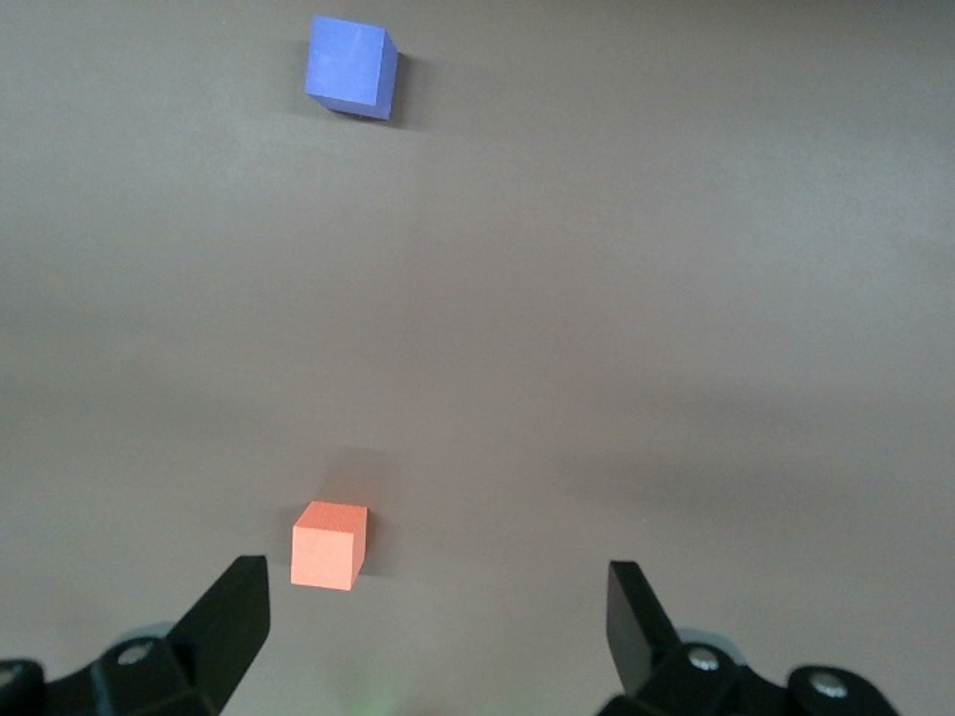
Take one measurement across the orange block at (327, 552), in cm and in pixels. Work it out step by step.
True span: about 8.5 cm
Edge pixels: (324, 588), (333, 502)
Span in pixels = sqrt((333 - 324)^2 + (588 - 502)^2) = 86 px
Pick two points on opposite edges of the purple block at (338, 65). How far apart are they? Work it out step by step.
True span: about 7.5 cm
Edge pixels: (307, 61), (396, 74)
Span in pixels = sqrt((396 - 307)^2 + (74 - 61)^2) = 90 px
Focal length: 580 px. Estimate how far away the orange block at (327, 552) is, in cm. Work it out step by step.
Distance from the camera = focal length * true span / span in pixels = 580 * 8.5 / 86 = 57.3 cm
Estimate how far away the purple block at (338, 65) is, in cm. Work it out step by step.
Distance from the camera = focal length * true span / span in pixels = 580 * 7.5 / 90 = 48.3 cm
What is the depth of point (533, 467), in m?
0.60
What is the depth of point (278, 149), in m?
0.54
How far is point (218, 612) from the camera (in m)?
0.12
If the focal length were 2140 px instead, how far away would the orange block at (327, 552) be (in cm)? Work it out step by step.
Distance from the camera = focal length * true span / span in pixels = 2140 * 8.5 / 86 = 211.5 cm
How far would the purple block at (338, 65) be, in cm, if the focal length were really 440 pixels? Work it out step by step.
Distance from the camera = focal length * true span / span in pixels = 440 * 7.5 / 90 = 36.7 cm
